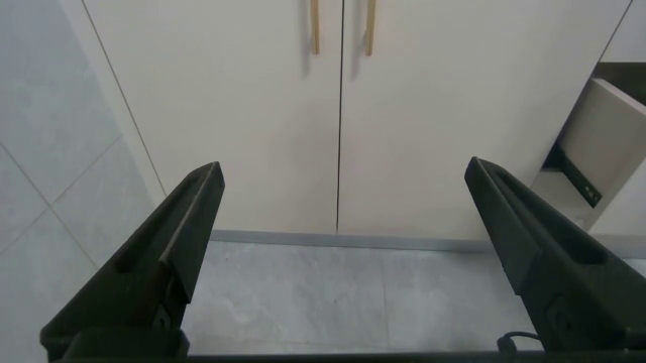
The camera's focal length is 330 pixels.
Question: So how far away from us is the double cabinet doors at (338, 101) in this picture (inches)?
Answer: 23.1

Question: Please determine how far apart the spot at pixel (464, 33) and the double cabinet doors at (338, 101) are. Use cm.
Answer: 22.8

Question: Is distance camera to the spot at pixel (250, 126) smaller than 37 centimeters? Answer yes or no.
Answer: No

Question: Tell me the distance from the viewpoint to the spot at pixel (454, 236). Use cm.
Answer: 80.3

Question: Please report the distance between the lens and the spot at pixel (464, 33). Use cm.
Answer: 49.6

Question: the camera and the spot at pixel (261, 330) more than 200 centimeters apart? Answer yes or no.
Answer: No

